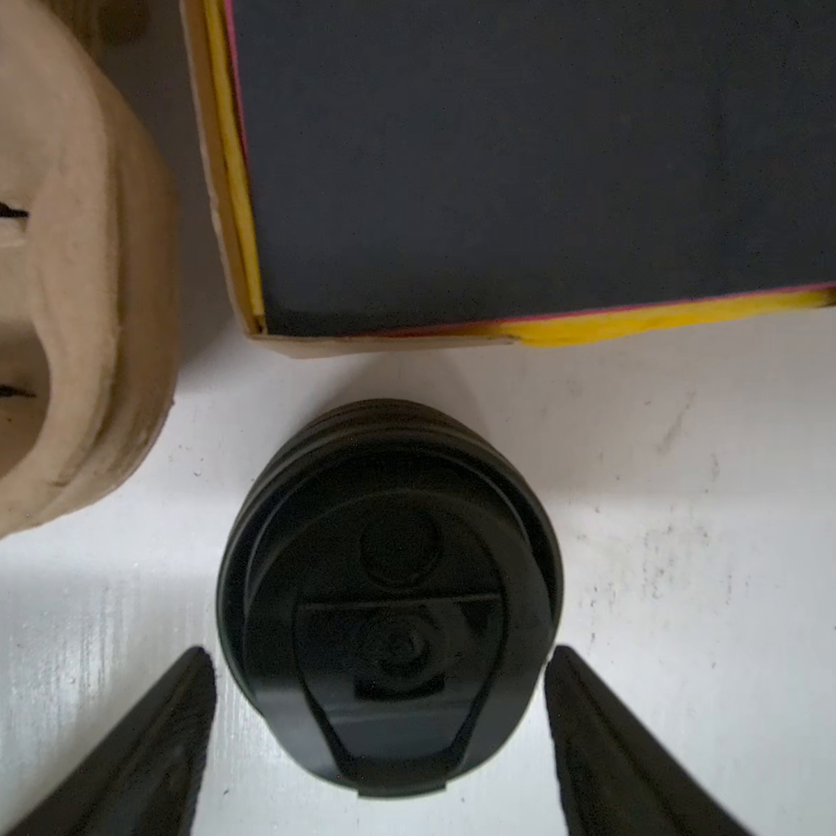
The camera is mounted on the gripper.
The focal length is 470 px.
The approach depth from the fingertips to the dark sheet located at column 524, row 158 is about 5.9 cm.
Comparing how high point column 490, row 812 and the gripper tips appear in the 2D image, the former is lower.
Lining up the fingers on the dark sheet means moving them 3.5 cm right and 8.8 cm up.
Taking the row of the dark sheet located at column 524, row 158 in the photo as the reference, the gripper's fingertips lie below it.
